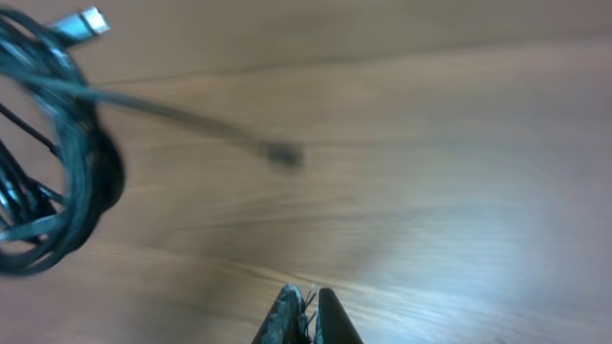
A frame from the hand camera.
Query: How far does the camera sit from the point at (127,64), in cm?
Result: 79.4 cm.
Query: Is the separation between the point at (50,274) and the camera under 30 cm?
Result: no
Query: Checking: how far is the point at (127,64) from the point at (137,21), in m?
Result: My estimate is 0.171 m.
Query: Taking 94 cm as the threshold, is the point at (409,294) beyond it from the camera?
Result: no
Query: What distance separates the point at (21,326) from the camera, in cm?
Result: It's roughly 68.5 cm from the lens.
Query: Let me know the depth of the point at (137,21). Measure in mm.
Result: The point at (137,21) sits about 652 mm away.
